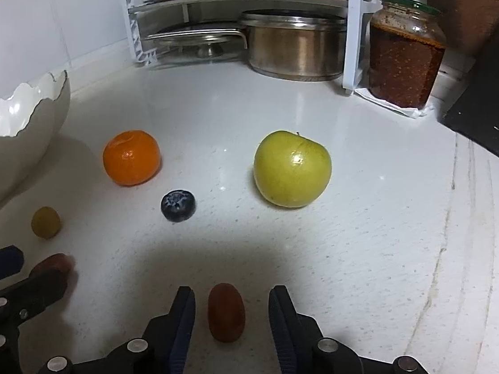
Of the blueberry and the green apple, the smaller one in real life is the blueberry.
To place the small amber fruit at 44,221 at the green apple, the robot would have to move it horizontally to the right in the image.
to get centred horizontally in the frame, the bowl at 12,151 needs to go right.
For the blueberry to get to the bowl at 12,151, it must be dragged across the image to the left.
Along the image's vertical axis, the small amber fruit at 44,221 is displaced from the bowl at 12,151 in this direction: down.
